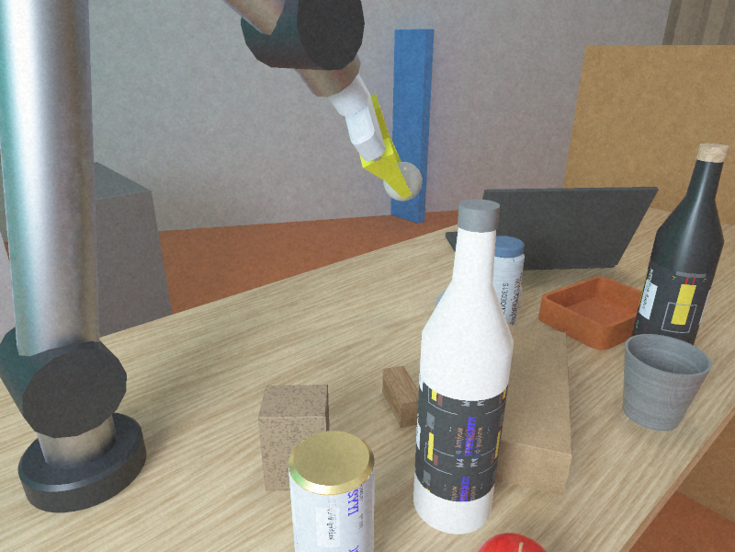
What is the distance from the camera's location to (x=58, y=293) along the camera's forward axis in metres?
0.44

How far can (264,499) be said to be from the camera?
1.684 feet

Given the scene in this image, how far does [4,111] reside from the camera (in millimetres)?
398

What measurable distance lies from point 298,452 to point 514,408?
10.35 inches

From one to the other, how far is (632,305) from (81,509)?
0.83 metres

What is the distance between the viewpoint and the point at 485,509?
478mm

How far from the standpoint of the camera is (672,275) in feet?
2.16

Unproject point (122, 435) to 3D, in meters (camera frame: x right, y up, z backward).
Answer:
(-0.257, -0.167, -0.545)

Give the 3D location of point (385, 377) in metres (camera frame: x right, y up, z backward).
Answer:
(0.022, -0.127, -0.650)

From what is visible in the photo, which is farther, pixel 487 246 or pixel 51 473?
pixel 51 473

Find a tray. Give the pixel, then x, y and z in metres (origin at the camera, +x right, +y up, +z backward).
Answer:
(594, 305), at (0.389, -0.051, -0.888)

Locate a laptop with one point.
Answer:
[570,224]

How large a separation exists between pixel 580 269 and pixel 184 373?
0.77 metres

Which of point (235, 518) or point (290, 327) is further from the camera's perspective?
point (290, 327)

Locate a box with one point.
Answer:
(288, 427)

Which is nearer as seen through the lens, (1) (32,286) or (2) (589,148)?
(1) (32,286)

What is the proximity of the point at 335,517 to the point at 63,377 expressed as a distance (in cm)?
26.7

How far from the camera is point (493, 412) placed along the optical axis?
429 millimetres

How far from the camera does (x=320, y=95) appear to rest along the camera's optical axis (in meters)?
0.58

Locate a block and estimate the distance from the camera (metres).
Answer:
(401, 395), 0.609 metres

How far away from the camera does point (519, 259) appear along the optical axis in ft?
2.50
